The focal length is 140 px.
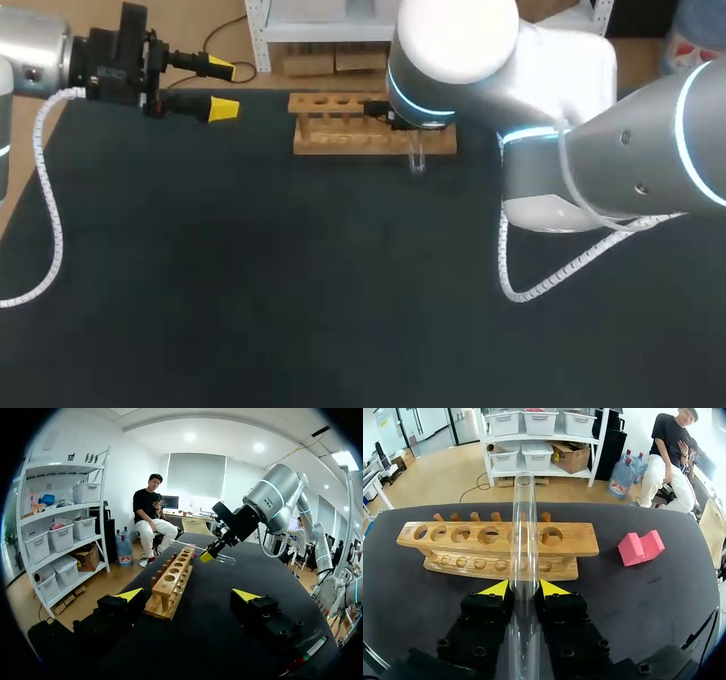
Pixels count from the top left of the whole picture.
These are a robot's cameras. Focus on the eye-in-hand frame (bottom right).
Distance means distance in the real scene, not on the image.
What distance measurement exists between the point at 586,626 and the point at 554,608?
0.069 feet

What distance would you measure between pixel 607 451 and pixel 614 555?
5.189 ft

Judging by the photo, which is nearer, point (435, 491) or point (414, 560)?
point (414, 560)

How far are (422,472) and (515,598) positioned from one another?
301.6cm

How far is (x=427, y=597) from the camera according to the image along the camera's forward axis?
0.157 meters

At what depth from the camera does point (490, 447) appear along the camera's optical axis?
1.018 meters

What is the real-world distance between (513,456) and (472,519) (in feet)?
4.331

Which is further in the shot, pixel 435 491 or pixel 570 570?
pixel 435 491

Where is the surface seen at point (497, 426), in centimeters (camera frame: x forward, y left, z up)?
(85.9, 37.0, 99.0)

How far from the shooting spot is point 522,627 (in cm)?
9.0

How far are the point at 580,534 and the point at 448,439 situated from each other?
415.7 centimetres

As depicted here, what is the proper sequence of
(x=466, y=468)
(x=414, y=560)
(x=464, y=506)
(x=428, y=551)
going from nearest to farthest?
1. (x=428, y=551)
2. (x=414, y=560)
3. (x=464, y=506)
4. (x=466, y=468)

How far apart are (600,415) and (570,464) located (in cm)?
70.8

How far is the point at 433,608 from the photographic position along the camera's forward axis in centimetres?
15.1

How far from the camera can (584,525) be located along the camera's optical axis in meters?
0.142

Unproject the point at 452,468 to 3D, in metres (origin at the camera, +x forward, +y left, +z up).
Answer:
(1.691, 1.427, 1.163)

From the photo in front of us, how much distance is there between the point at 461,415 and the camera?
1.689m

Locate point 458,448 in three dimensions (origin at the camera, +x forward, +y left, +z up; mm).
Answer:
(2139, 1801, 2012)

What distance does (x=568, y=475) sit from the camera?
138.0 centimetres

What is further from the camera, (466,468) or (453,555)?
(466,468)

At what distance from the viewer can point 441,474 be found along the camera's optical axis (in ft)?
5.271

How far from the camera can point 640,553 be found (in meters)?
0.185

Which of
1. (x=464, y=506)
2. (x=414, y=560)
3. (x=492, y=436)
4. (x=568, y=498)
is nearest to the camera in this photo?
(x=414, y=560)
